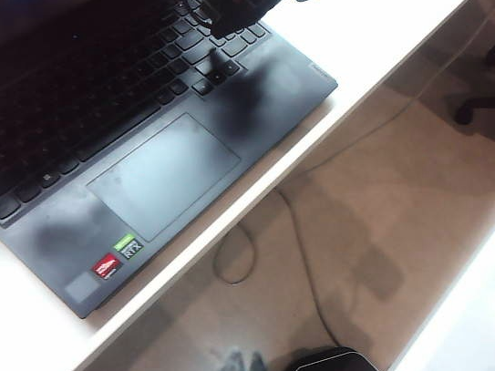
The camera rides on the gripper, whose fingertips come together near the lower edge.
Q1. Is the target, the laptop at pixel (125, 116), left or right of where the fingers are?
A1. Should be left.

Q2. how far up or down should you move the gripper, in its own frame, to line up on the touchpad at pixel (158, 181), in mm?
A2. Move the gripper 89 mm down.

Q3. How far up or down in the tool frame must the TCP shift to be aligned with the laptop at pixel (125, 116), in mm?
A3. Shift 43 mm down.

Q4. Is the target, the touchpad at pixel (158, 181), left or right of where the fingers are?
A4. Should be left.

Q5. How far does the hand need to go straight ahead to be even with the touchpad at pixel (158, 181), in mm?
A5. Roughly 275 mm ahead of the tips.

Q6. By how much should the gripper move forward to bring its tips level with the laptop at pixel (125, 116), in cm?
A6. Roughly 32.4 cm ahead of the tips.

